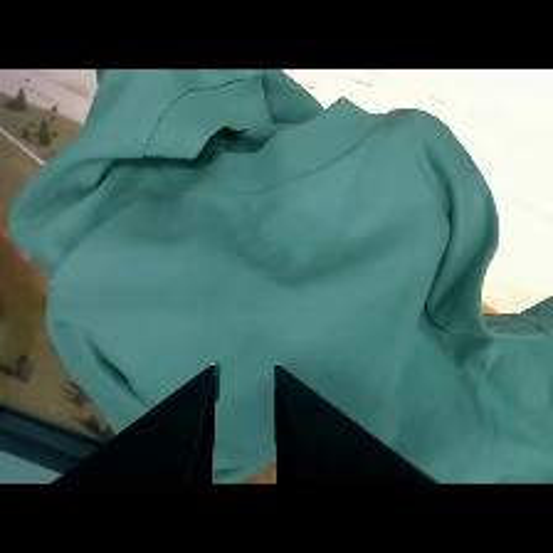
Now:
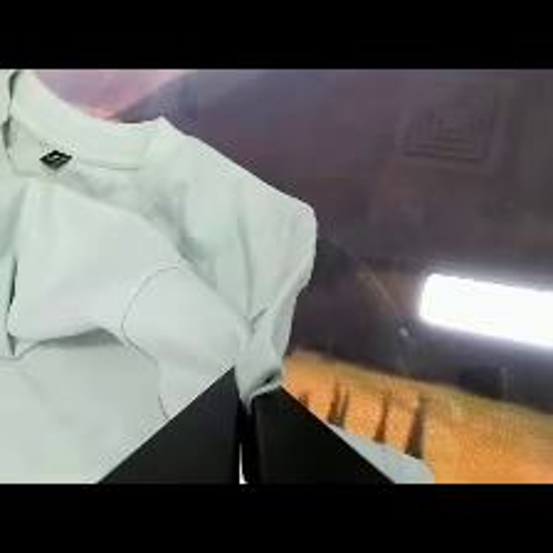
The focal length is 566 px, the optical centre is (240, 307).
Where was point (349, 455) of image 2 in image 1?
on the gripper
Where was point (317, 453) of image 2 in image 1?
on the gripper
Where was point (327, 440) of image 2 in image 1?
on the gripper
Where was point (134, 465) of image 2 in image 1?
on the gripper
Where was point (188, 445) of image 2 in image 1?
on the gripper
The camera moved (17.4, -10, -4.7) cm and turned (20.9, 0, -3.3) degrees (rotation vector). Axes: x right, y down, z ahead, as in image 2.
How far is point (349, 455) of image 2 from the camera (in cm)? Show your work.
Match in image 1: it moves with the camera, so can't triangulate
Estimated depth ≈ 13.0 cm
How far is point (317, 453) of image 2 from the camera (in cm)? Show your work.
Match in image 1: it moves with the camera, so can't triangulate
Estimated depth ≈ 13.2 cm
